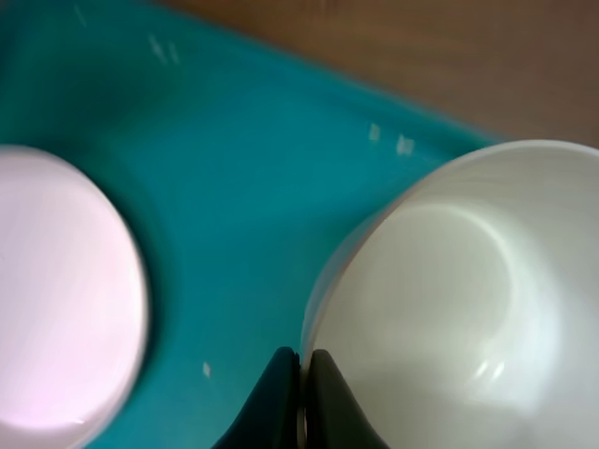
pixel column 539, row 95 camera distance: 21.6 cm.
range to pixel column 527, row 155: 11.3 cm.
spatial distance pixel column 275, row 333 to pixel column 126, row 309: 8.9 cm.
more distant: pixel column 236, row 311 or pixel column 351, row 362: Pixel column 236, row 311.
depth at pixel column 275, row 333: 23.0 cm.
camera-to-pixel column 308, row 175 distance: 23.3 cm.
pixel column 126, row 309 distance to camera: 23.7 cm.
